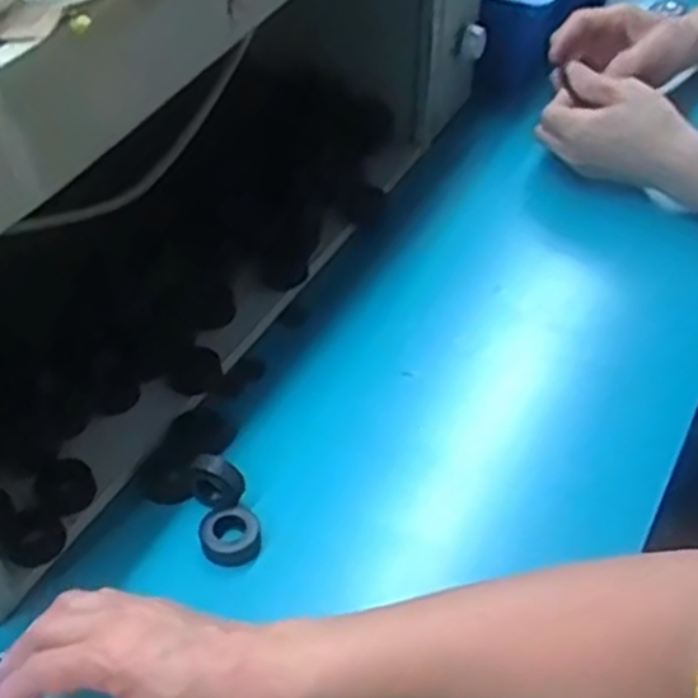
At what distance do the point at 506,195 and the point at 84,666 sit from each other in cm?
61.3

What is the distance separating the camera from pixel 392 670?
1.245ft

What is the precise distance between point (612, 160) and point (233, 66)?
319 mm

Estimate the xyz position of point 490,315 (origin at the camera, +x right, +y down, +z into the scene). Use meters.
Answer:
(0.102, -0.019, 0.705)

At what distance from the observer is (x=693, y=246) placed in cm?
77.3

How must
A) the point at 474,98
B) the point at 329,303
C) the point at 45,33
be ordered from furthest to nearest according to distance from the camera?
the point at 474,98
the point at 329,303
the point at 45,33

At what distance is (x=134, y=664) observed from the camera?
361 millimetres

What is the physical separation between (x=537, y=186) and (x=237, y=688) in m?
0.60

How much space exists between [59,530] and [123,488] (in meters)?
0.06

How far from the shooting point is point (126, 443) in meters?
0.59

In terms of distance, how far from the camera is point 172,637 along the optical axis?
37.7cm

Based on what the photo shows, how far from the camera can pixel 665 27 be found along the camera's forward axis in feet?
2.83

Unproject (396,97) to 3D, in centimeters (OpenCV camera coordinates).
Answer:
(3.5, -21.3, 85.6)

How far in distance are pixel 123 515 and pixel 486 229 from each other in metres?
0.42

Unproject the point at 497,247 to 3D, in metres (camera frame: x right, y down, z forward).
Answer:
(0.118, -0.076, 0.786)

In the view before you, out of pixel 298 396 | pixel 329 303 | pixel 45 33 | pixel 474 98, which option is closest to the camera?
pixel 45 33

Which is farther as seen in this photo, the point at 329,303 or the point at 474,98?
the point at 474,98

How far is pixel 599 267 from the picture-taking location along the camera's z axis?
0.76 meters

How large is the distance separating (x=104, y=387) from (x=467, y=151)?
0.44 meters

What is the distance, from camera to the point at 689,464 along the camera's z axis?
2.790 ft

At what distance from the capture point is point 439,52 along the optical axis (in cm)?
89.4
